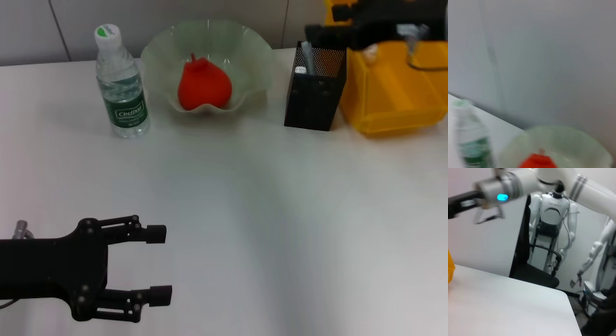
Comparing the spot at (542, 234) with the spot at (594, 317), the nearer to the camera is the spot at (594, 317).
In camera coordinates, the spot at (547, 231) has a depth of 8.3 ft.
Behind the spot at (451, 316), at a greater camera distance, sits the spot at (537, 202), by 6.4 ft.
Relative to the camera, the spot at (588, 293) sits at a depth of 9.1 ft.
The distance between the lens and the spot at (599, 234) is 9.4 ft.
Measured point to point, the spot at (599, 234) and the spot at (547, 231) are 2.5 ft apart.
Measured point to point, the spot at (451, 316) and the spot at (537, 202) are 6.8 ft apart.
